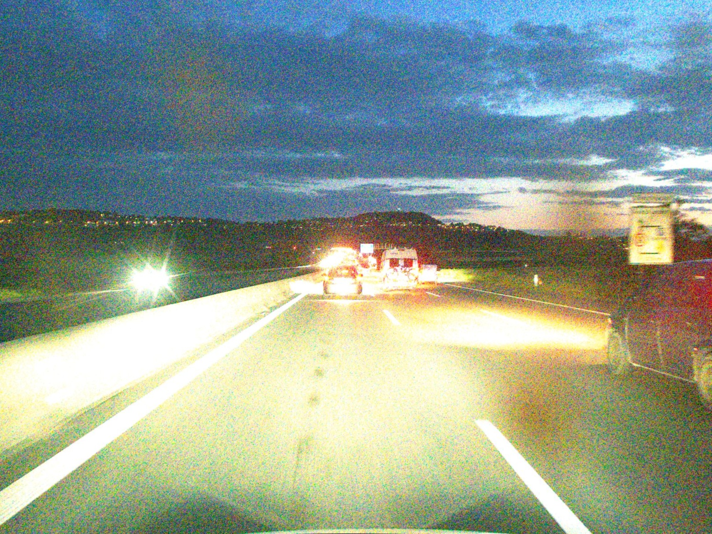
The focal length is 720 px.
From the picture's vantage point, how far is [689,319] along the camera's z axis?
27.5ft

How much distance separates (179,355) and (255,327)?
18.1 ft

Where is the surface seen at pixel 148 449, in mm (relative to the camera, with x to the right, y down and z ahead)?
(-1717, 1437, 5927)

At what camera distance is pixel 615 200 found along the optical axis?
35.6 metres

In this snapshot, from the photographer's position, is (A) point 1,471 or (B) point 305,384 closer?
(A) point 1,471

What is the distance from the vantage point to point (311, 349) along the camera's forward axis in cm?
1305

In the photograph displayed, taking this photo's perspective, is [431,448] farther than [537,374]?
No

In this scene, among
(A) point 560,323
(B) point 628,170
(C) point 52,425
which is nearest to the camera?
(C) point 52,425

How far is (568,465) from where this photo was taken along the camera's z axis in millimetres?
5621

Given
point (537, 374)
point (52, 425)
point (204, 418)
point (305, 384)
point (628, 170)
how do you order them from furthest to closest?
1. point (628, 170)
2. point (537, 374)
3. point (305, 384)
4. point (204, 418)
5. point (52, 425)

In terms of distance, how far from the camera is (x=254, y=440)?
632 cm

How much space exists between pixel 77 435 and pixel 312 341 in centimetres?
820

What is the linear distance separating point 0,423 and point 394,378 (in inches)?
207

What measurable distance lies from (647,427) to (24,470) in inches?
215

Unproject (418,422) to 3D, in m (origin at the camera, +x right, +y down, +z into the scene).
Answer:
(0.61, 1.46, 7.06)

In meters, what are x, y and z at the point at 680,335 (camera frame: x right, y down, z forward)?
(3.88, 0.78, 8.65)

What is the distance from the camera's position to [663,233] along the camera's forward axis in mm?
35262

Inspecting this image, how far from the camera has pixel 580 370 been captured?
34.7ft

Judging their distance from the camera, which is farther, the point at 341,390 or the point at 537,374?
the point at 537,374

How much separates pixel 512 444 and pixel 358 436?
1346 mm

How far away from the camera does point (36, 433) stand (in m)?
6.31

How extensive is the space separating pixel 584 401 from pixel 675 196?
30.0m

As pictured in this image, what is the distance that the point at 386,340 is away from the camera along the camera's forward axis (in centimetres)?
1469
